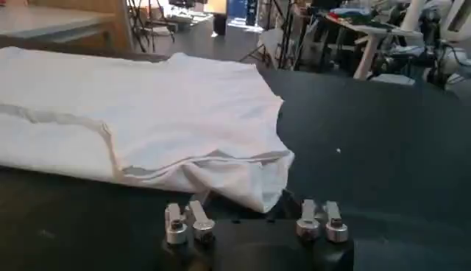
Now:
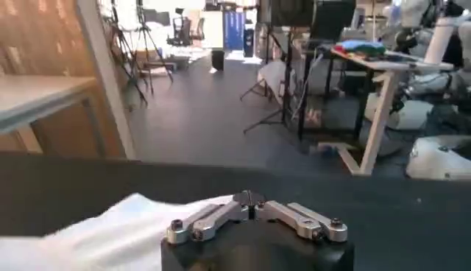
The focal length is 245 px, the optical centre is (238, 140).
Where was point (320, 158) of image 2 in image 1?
hidden
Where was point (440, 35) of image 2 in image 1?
[415, 7]
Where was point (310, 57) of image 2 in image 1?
[306, 22]
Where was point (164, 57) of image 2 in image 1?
[166, 16]
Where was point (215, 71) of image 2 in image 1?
[216, 35]
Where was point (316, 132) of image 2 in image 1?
hidden
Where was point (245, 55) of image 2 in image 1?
[247, 23]
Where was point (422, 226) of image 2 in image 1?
[338, 91]
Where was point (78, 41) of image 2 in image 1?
out of view
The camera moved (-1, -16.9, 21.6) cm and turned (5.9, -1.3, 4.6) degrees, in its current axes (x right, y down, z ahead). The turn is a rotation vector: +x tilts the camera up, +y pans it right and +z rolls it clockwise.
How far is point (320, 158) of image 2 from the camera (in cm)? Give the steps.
Same point in image 1: hidden, so can't triangulate
Depth ≈ 189.0 cm
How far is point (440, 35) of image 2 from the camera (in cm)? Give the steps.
Same point in image 1: (415, 7)
Lens distortion: small
Corrected for the turn = (415, 7) rotated by (-5.9, 1.3, -4.6) degrees = (404, 23)
Shift in x = 404 - 440 = -36 px
Pixels from centre = 404 - 238 = 166 px
Depth = (focal length · move right - pixels from centre · move ahead) / shift = (245 · (-1) - 166 · 21.6) / (-36) = (-245 - 3585.6) / (-36) = -3830.6 / (-36) = 106.4 cm
